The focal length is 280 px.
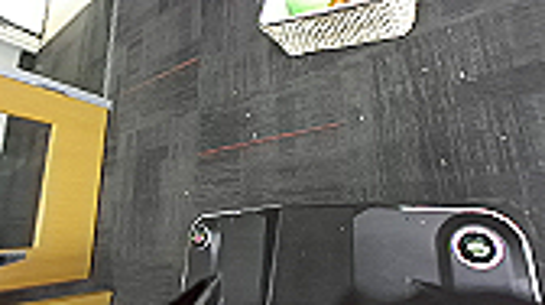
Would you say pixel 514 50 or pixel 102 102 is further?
pixel 102 102

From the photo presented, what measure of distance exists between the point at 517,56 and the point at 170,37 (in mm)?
1365

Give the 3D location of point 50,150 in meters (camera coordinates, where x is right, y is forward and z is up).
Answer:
(-1.042, 1.369, 0.020)

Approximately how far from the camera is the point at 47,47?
7.914 feet

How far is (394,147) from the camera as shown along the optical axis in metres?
0.733

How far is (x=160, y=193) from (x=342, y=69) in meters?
0.901

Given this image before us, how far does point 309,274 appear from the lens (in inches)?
21.75

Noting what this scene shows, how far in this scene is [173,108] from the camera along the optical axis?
4.271ft

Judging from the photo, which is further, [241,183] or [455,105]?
[241,183]

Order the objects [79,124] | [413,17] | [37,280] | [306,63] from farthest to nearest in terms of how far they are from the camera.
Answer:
[79,124] → [37,280] → [306,63] → [413,17]

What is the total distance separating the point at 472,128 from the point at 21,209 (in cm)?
169.4

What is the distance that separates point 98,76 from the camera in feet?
5.723

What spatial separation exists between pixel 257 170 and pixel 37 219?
3.589 ft

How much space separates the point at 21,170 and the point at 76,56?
1.093m

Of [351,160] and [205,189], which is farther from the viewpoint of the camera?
[205,189]

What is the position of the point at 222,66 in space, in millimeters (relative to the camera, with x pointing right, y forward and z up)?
(-175, 1166, 365)

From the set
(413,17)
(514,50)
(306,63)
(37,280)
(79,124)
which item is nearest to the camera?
(514,50)

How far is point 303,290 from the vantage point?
0.552 metres

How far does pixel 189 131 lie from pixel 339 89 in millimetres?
657

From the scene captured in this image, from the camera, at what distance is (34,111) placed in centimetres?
133.3

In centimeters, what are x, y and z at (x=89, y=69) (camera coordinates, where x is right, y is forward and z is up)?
(-114.7, 184.4, 55.8)

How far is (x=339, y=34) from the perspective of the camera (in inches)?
31.53

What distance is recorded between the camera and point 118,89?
1.649 meters
